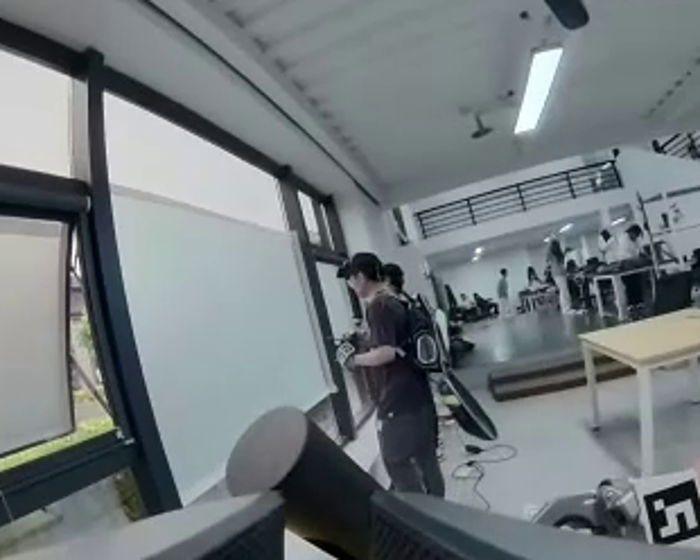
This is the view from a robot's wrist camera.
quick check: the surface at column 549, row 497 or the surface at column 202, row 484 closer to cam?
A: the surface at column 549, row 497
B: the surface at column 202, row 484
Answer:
B
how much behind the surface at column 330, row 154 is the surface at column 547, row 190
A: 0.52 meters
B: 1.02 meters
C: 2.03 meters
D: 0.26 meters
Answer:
B
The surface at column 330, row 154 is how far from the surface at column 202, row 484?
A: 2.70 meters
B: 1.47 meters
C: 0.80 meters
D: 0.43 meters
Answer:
A
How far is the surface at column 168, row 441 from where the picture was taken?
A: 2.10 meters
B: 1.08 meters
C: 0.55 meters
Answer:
B
